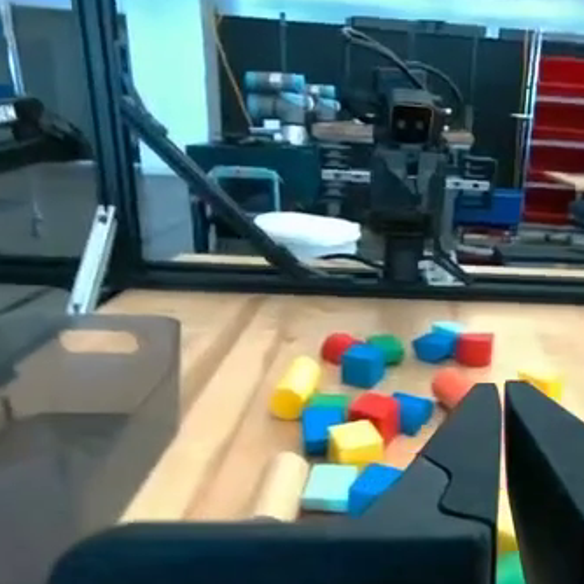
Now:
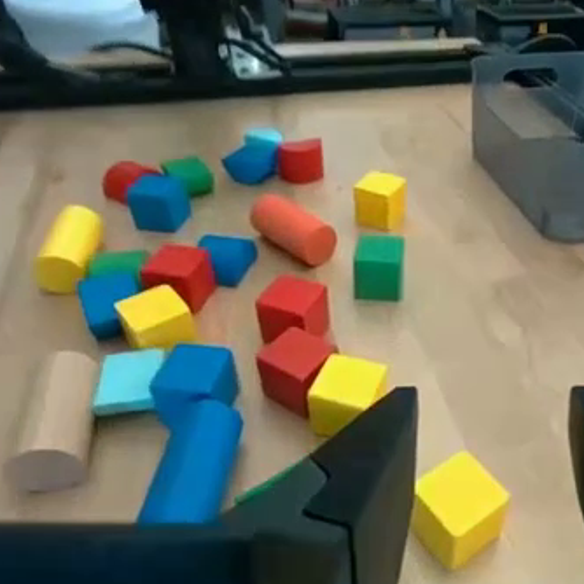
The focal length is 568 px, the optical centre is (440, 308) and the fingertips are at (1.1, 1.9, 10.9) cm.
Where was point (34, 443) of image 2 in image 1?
[260, 512]
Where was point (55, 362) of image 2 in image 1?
[282, 459]
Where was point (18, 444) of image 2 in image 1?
[249, 514]
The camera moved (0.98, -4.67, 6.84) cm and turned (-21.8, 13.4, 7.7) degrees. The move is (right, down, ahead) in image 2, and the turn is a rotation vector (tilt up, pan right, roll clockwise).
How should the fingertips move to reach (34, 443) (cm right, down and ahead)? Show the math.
Match in image 1: (260, 512)
Lens distortion: small
With the camera's turn undone = (260, 512) rotated by (21.8, -13.4, -7.7) degrees = (134, 328)
Disparity in y = 328 - 443 = -115 px
Pixels from centre = 328 - 308 = 20 px
Depth = (focal length · move down - pixels from centre · move ahead) / disparity = (568 · (-4.67) - 20 · 6.84) / (-115) = (-2652.56 - 136.8) / (-115) = -2789.36 / (-115) = 24.3 cm
Right of the camera ≈ -17.6 cm
Down from the camera ≈ 5.9 cm
From the fingertips = (right, down, depth) - fingertips = (-17.6, 5.9, 24.3) - (1.1, 1.9, 10.9) = (-18.7, 4.0, 13.4) cm
Between the fingers? no
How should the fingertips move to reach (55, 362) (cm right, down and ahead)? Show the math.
Match in image 1: (282, 459)
Lens distortion: small
With the camera's turn undone = (282, 459) rotated by (21.8, -13.4, -7.7) degrees = (143, 273)
Disparity in y = 273 - 362 = -89 px
Pixels from centre = 273 - 308 = -35 px
Depth = (focal length · move down - pixels from centre · move ahead) / disparity = (568 · (-4.67) - (-35) · 6.84) / (-89) = (-2652.56 - (-239.4)) / (-89) = -2413.16 / (-89) = 27.1 cm
Right of the camera ≈ -18.6 cm
Down from the camera ≈ 2.6 cm
From the fingertips = (right, down, depth) - fingertips = (-18.6, 2.6, 27.1) - (1.1, 1.9, 10.9) = (-19.7, 0.7, 16.2) cm
Between the fingers? no
